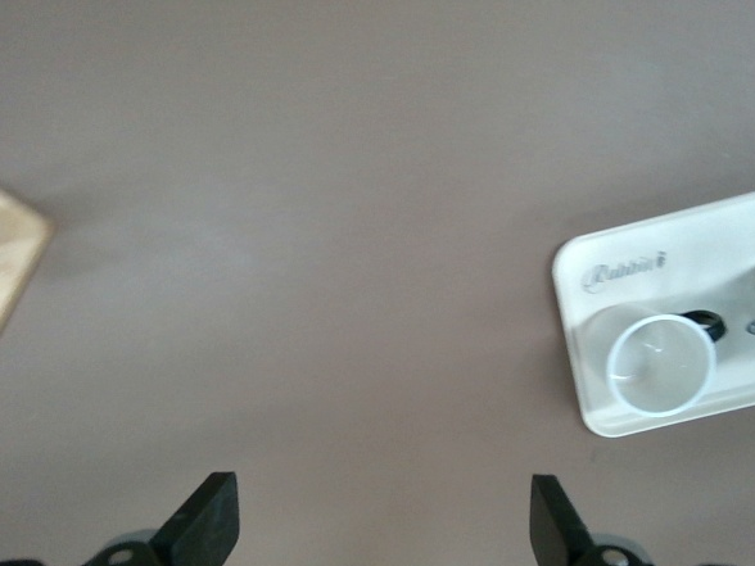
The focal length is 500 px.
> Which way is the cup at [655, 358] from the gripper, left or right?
right
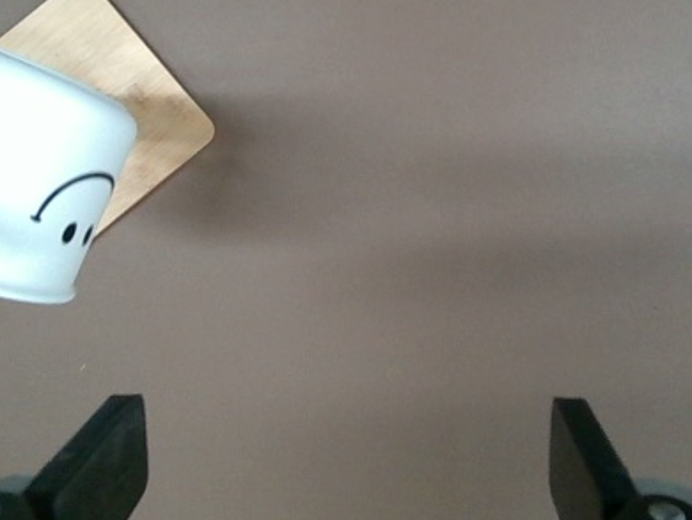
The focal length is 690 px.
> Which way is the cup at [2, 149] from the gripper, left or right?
left
